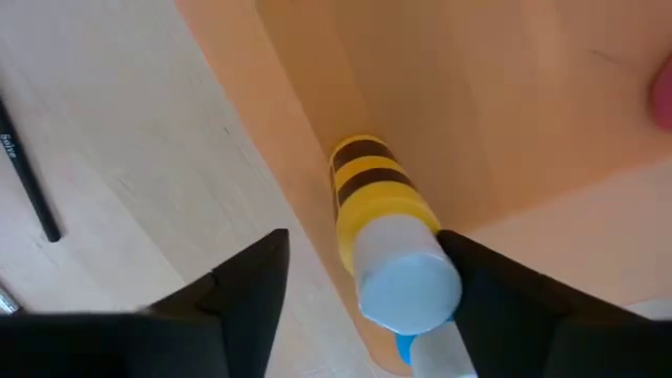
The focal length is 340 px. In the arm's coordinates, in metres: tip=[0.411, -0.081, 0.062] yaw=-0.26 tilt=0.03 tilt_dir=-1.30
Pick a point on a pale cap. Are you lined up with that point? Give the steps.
Pale cap: pixel (383, 236)
Going straight down, the gripper lands at: (367, 244)
Error right in the picture ≈ 0.002 m
Error up in the picture ≈ 0.012 m
Picture right, in the arm's axes = (cos(yaw), sin(yaw)) = (cos(-0.26), sin(-0.26)) = (0.966, -0.257)
Picture up, in the arm's axes = (-sin(yaw), cos(yaw)) = (0.257, 0.966)
Move = error right × picture right + error up × picture up = 0.002 × (0.966, -0.257) + 0.012 × (0.257, 0.966) = (0.005, 0.011) m
Target = tip + move = (0.411, -0.081) + (0.005, 0.011) = (0.416, -0.070) m
Length of the move = √(0.005² + 0.011²) = 0.012 m
Lined up (within 0.02 m)? 0.012 < 0.02, so yes
